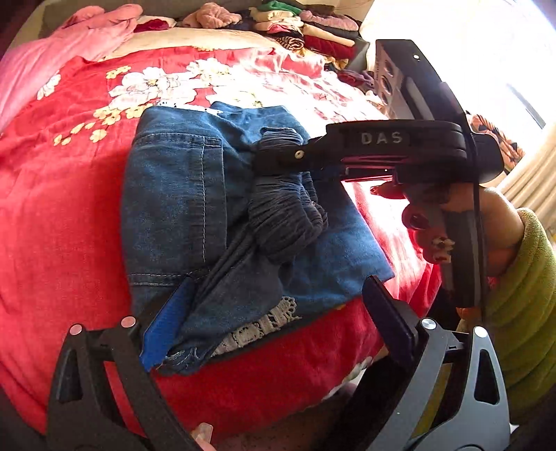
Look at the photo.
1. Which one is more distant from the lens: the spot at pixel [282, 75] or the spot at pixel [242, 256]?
the spot at pixel [282, 75]
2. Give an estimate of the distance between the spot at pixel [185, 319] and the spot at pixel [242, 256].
1.8 inches
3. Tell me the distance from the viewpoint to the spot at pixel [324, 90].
16.9 inches
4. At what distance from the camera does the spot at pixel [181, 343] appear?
3.4 inches
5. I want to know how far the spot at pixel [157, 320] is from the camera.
2.8 inches
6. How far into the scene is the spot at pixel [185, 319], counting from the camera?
3.6 inches
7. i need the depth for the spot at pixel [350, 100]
16.7 inches
